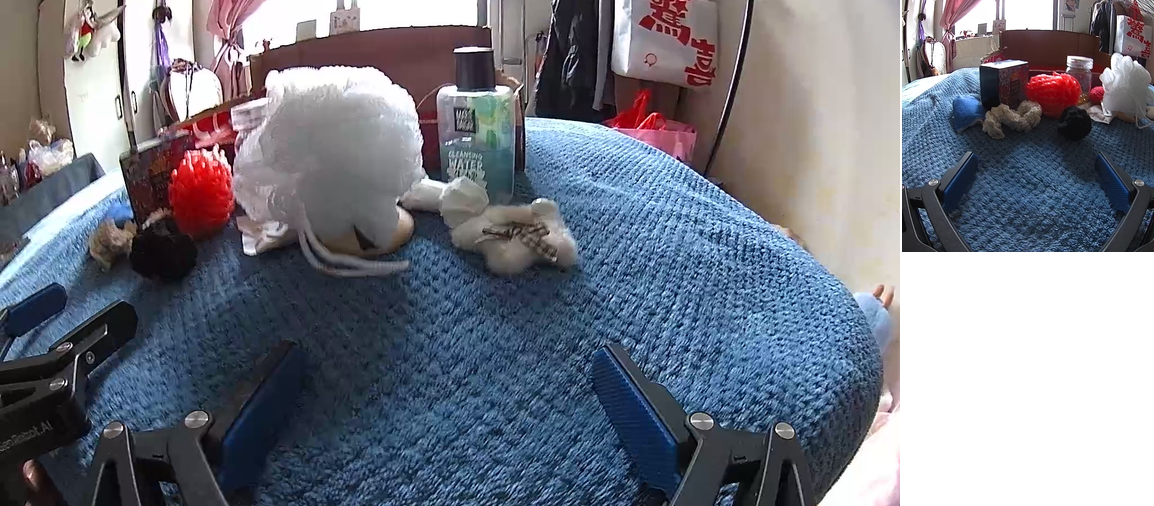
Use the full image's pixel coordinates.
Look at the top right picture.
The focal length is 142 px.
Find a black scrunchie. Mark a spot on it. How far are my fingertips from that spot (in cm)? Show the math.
Where the fingertips would meet: at (1035, 149), depth: about 13.1 cm
Black scrunchie: at (1073, 123), depth: about 12.9 cm
Forward = object depth - fingertip depth = 12.9 - 13.1 = -0.2 cm
Right of the fingertips: about 3.6 cm
Down from the fingertips: about -2.5 cm
Distance = sqrt(forward^2 + right^2 + down^2) = sqrt((-0.2)^2 + 3.6^2 + (-2.5)^2) = 4.4 cm
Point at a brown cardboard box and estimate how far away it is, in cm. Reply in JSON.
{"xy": [1052, 49], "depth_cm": 47.2}
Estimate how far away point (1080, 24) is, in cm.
158.0
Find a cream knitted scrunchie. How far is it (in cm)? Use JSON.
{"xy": [1012, 118], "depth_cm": 14.4}
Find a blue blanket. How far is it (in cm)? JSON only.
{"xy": [1036, 183], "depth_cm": 9.8}
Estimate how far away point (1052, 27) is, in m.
1.75
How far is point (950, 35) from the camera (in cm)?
159.7
